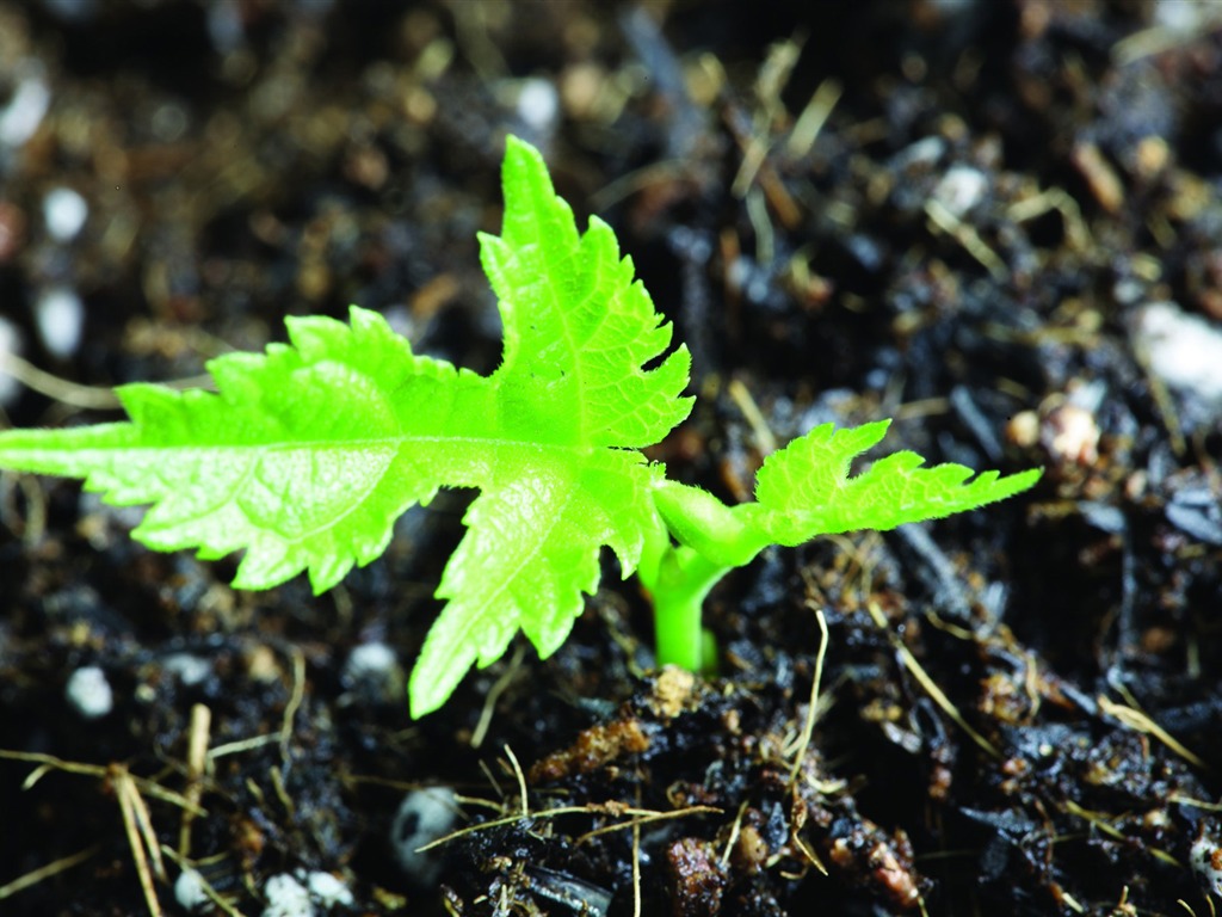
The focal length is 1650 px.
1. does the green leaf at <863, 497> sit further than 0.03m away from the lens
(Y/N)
Y
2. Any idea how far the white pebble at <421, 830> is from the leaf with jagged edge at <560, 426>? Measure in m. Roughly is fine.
0.02
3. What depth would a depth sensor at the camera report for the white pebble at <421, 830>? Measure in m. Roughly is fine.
0.08
